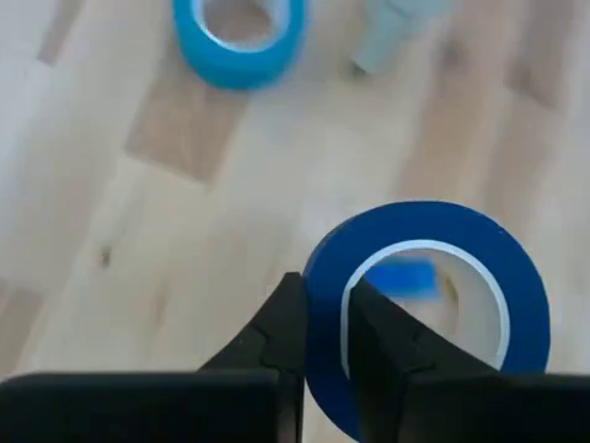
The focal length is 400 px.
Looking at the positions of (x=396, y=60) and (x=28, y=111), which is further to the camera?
(x=396, y=60)

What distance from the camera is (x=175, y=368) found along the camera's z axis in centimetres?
18.8

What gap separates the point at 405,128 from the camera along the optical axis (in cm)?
21.9

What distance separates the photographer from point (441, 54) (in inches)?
8.95

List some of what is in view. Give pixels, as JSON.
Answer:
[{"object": "dark blue tape roll", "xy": [428, 313]}]

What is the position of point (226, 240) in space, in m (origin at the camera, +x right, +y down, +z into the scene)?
(-0.034, 0.009, 0.197)

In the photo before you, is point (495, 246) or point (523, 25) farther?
point (523, 25)

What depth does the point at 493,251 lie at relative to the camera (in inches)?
4.38

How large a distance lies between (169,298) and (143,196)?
5.1 cm

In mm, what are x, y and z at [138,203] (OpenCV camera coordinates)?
(-75, -9, 191)

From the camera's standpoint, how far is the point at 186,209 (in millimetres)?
195

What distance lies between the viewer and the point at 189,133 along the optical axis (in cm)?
19.8

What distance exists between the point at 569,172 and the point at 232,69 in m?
0.201

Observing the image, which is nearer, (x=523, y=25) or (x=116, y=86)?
(x=116, y=86)

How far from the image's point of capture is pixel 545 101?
0.778 ft

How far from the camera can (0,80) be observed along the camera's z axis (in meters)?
0.184

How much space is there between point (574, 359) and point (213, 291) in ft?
0.671

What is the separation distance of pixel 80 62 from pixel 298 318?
0.181 m
